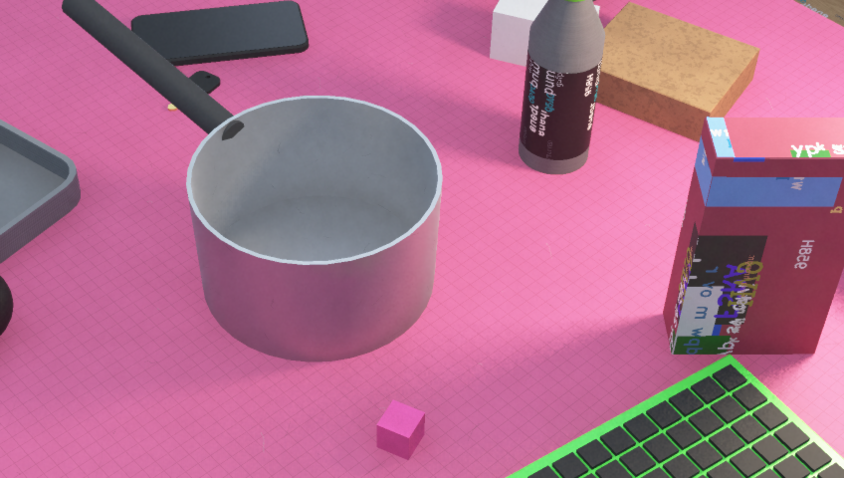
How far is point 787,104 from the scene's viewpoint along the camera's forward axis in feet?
3.729

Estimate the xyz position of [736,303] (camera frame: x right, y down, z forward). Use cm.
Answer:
(20.6, 4.2, 90.0)

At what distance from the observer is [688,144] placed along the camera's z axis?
1.095 metres

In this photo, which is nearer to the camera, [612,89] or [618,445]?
[618,445]

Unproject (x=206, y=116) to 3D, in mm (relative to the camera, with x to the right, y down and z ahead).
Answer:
(-150, -86, 957)

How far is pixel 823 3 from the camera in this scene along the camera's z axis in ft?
9.406

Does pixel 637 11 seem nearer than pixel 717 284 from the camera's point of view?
No

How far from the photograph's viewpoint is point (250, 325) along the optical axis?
912 mm

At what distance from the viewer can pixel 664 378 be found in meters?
0.919

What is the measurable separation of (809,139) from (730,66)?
302 millimetres

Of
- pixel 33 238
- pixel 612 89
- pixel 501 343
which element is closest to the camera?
pixel 501 343

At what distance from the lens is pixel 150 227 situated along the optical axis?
1.012 m

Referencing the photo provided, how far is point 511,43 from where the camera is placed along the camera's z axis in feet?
3.785

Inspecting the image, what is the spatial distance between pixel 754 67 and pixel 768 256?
1.054 feet

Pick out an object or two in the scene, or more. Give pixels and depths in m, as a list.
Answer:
- pot (300, 210): 1.023 m
- block (400, 429): 0.854 m

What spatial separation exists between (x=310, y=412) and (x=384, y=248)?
12.0cm

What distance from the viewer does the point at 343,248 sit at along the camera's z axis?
39.18 inches

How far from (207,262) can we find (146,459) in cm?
13.4
